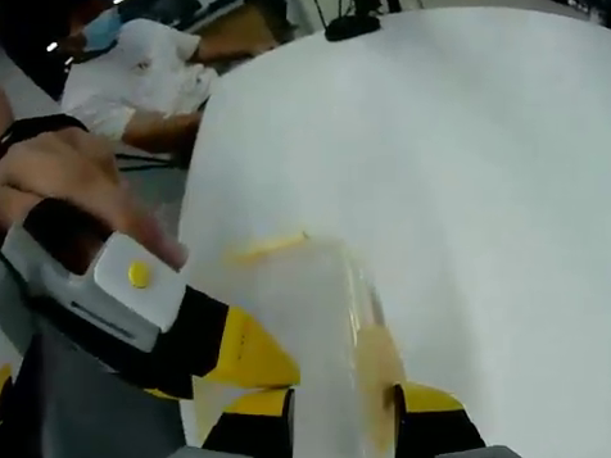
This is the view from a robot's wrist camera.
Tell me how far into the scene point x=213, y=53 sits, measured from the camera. 81.4 centimetres
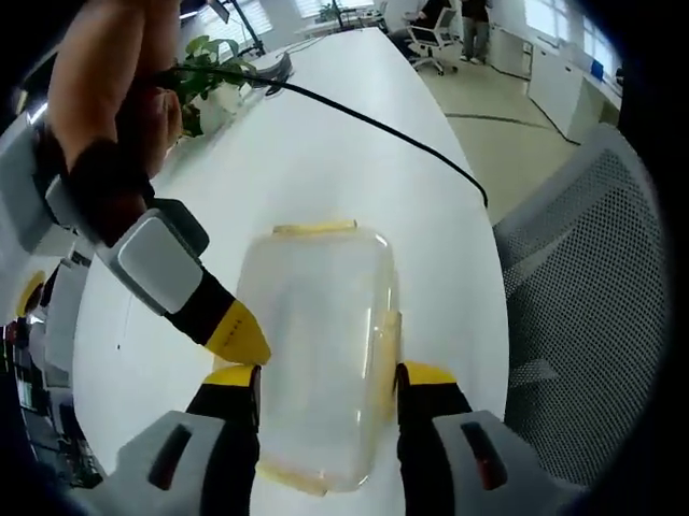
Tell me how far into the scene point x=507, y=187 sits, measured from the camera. 109.5 centimetres
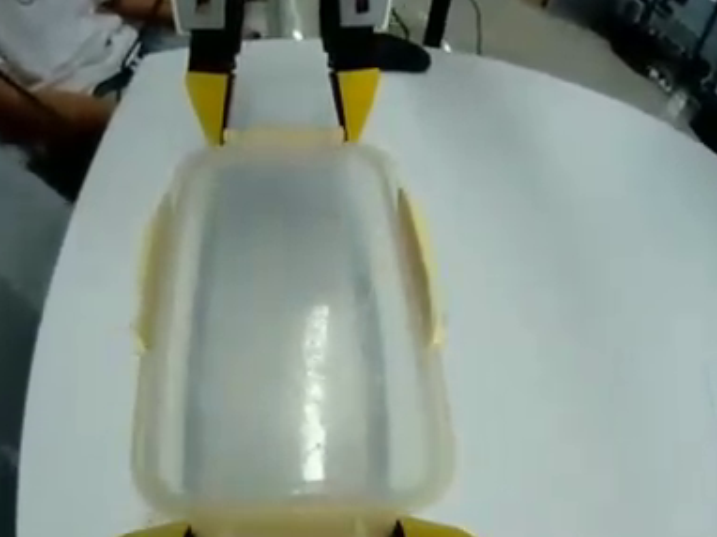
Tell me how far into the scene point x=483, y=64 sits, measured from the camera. 48.5 centimetres
